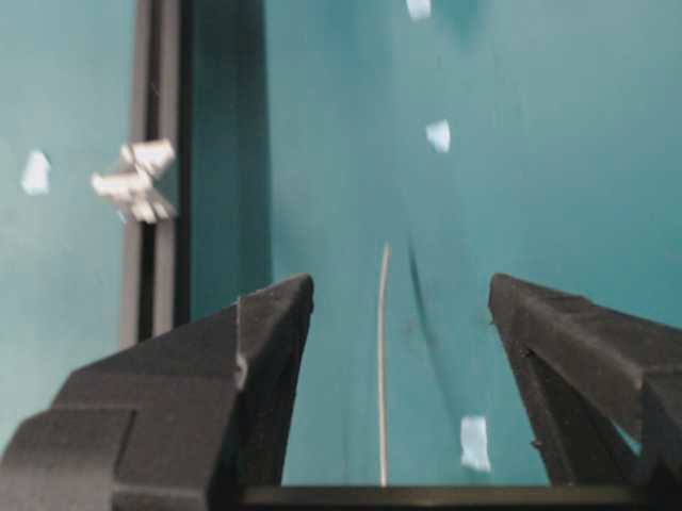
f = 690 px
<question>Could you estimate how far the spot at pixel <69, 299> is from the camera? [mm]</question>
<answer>Around 290 mm</answer>
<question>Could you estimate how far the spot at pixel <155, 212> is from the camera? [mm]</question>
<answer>Around 253 mm</answer>
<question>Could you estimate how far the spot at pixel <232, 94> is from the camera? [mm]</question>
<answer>Around 312 mm</answer>
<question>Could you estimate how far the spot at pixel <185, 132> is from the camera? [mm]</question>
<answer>Around 278 mm</answer>
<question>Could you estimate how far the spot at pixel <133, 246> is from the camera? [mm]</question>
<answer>Around 253 mm</answer>
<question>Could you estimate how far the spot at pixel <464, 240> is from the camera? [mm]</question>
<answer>Around 278 mm</answer>
